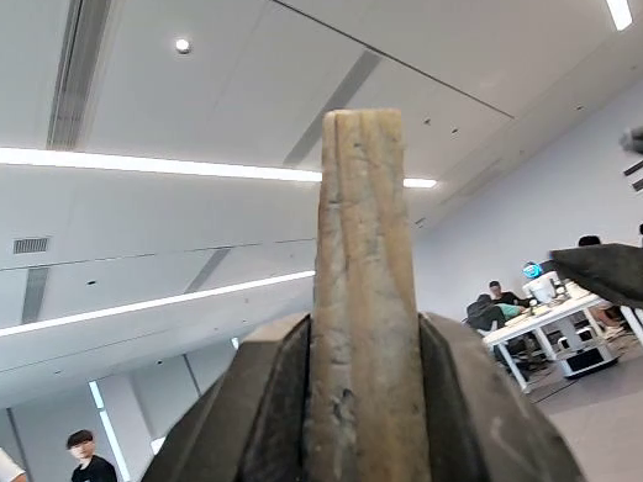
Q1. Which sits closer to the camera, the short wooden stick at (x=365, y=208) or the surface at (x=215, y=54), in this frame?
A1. the short wooden stick at (x=365, y=208)

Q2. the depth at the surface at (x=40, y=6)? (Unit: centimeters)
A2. 151.4 centimeters

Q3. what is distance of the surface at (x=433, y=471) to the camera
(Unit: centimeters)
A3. 6.9 centimeters

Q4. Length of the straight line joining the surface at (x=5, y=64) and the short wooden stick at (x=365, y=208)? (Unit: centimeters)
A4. 207.8 centimeters

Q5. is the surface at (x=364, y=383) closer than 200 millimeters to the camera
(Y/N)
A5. Y

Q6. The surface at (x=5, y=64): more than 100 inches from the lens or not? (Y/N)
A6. N

